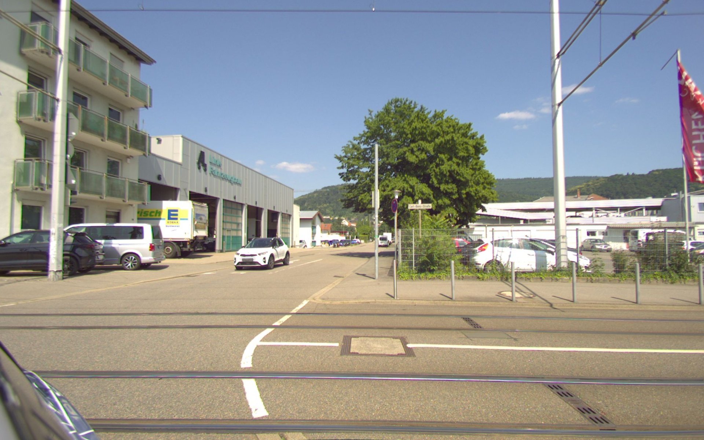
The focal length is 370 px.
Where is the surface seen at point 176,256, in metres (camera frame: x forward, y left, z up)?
(23.26, 10.78, -2.35)

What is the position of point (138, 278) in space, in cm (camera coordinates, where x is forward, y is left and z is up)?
(1360, 775, -214)

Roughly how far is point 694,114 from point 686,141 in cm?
85

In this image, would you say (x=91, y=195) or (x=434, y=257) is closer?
(x=434, y=257)

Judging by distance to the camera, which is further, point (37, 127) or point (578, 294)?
point (37, 127)

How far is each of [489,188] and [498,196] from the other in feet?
3.06

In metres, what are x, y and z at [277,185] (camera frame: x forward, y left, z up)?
(47.82, 9.06, 4.26)

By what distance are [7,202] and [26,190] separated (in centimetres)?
83

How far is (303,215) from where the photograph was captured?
68470 mm

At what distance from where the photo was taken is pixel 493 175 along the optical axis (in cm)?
2570

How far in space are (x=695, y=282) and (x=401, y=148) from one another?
71.4 feet

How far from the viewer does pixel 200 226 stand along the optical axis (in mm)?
24672

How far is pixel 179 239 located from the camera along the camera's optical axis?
76.7 feet

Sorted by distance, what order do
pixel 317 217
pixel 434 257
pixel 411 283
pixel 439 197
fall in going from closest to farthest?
1. pixel 411 283
2. pixel 434 257
3. pixel 439 197
4. pixel 317 217

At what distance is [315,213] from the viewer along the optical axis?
70008 millimetres

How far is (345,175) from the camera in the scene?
29.2 metres

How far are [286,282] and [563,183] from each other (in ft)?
31.3

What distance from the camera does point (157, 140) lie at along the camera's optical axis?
88.7 ft

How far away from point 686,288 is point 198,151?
29.2m

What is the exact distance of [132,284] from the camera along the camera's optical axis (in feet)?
40.1

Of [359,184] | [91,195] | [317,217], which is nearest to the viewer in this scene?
[91,195]

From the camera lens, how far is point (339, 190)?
30427mm

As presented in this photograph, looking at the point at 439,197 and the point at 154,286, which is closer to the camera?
the point at 154,286
